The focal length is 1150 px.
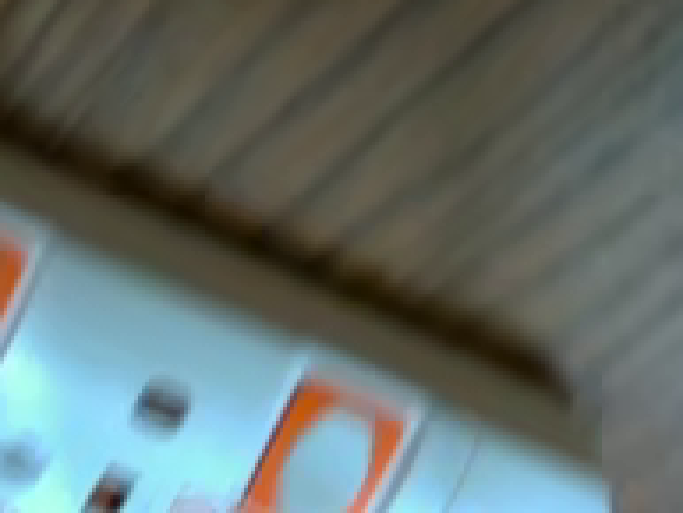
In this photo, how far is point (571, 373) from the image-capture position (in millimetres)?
178

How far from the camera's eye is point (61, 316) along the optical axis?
14.4 centimetres

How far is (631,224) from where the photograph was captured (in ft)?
0.544

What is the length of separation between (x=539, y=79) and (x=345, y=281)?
0.128ft

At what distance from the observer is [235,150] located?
0.157 m

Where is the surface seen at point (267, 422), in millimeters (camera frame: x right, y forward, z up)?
(-10, 153, -21)

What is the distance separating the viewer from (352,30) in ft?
0.489

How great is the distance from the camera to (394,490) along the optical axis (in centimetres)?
15.8

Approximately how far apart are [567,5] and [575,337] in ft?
0.165

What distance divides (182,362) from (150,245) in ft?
0.053

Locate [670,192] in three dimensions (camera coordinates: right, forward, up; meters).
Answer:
(0.043, 0.164, 0.009)

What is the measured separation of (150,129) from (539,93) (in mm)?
52

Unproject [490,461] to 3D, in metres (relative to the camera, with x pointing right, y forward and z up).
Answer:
(0.019, 0.160, -0.027)

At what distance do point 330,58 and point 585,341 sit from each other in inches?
2.26

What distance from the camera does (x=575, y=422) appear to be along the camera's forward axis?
0.572 feet

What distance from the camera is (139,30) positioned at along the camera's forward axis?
147 mm

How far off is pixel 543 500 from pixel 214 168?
62mm

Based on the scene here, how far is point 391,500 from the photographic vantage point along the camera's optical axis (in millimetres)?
159
